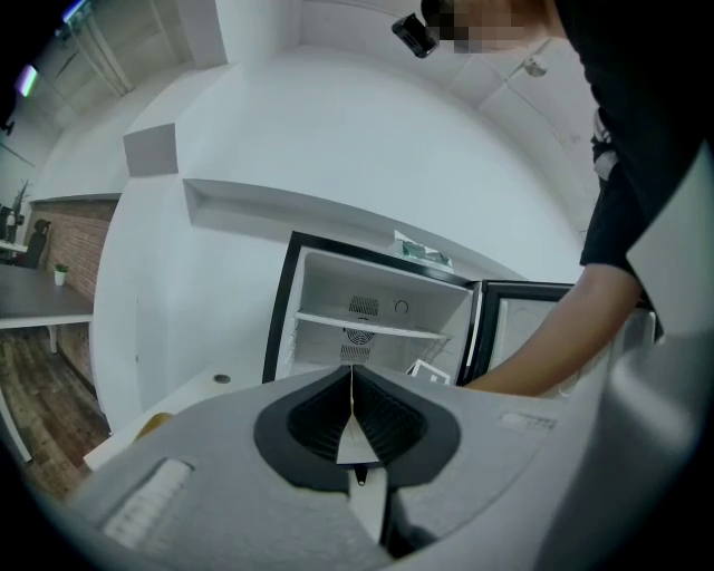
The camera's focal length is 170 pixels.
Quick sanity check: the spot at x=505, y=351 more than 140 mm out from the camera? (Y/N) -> Y.
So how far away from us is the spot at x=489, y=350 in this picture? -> 267 mm.
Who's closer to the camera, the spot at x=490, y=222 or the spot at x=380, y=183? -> The spot at x=380, y=183.
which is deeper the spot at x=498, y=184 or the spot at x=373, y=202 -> The spot at x=498, y=184.
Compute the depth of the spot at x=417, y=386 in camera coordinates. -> 72 mm.
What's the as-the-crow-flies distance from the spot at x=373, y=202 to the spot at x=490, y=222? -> 691 mm.
